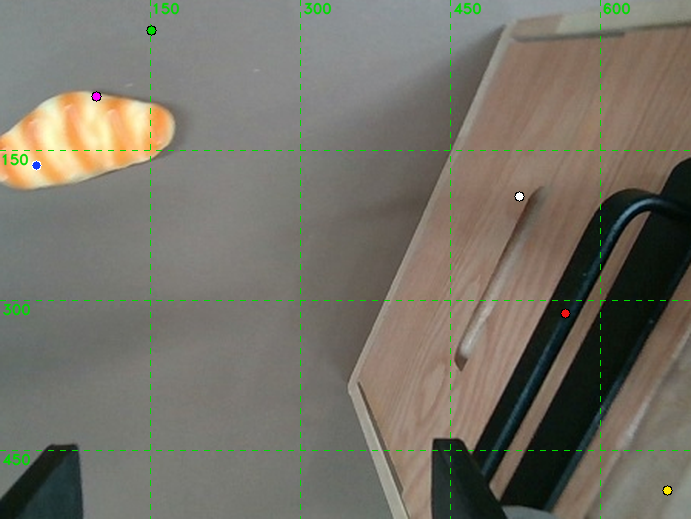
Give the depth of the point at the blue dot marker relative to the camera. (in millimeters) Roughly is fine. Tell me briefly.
About 401 mm from the camera.
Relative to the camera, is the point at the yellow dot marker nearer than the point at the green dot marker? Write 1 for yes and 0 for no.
1
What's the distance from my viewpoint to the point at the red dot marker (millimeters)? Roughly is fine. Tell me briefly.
Close to 249 mm.
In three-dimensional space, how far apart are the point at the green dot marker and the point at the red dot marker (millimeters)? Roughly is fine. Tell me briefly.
It's about 342 mm.
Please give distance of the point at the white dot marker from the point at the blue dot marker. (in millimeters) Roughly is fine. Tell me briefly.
Around 326 mm, point to point.
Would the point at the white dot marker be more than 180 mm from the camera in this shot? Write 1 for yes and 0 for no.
1
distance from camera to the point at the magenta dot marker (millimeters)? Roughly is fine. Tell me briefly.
Maybe 410 mm.
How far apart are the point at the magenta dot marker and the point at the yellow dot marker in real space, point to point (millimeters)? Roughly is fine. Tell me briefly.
About 399 mm apart.
